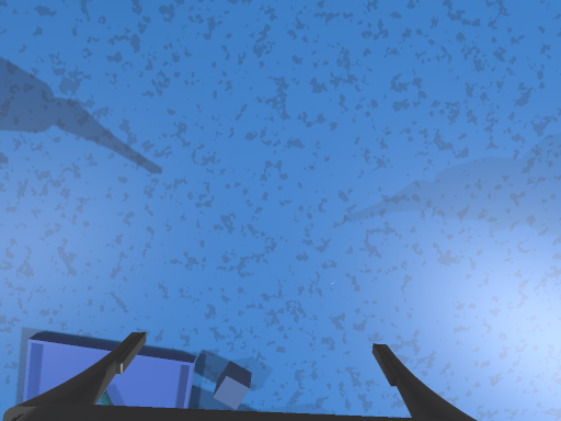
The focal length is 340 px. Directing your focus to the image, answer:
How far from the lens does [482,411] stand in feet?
0.985

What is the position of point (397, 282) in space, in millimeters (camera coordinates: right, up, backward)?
(97, -59, -284)

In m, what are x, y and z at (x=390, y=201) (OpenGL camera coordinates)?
(0.088, 0.007, -0.275)

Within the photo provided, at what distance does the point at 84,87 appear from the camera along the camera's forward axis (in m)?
0.259

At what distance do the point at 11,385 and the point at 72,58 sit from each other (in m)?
0.272

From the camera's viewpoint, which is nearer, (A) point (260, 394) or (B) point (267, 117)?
(B) point (267, 117)

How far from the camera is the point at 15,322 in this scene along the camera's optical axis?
28.2cm

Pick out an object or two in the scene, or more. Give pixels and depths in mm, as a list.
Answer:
- tray (133, 387): 288 mm
- cube (232, 385): 269 mm

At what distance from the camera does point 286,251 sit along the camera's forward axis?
0.279 meters

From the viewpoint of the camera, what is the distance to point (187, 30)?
0.256m

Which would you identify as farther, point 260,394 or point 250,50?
point 260,394

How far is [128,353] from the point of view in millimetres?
132

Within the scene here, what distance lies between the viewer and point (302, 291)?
11.15 inches

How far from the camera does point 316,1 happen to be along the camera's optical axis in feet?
0.837

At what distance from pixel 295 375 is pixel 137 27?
30.3 cm

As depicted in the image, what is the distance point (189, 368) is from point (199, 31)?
268 mm

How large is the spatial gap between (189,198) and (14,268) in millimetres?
152
